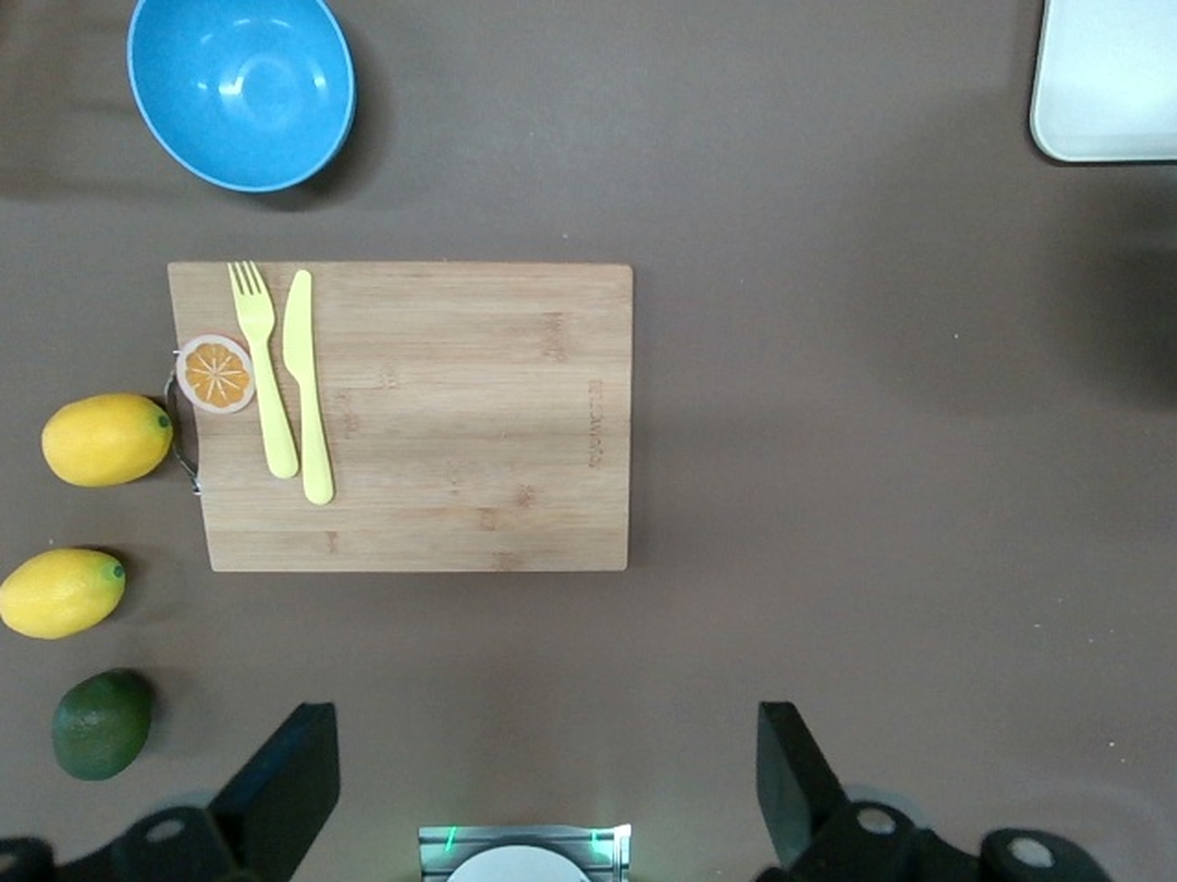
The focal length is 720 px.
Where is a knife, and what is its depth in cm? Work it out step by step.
Position in the image: (297, 326)
Edges: (293, 280), (317, 503)
Size in the image = sqrt((317 - 293)^2 + (503 - 280)^2) = 224 px
Actual size: about 16.6 cm
Distance from the camera = focal length * actual size / size in the image = 720 * 16.6 / 224 = 53.4 cm
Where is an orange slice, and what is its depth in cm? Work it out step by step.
Position in the image: (214, 368)
Edges: (215, 335), (215, 412)
Size in the image = 412 - 335 = 77 px
Actual size: about 5.7 cm
Distance from the camera = focal length * actual size / size in the image = 720 * 5.7 / 77 = 53.3 cm
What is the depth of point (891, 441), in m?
0.56
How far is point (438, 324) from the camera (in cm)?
51.5
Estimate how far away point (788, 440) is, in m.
0.56
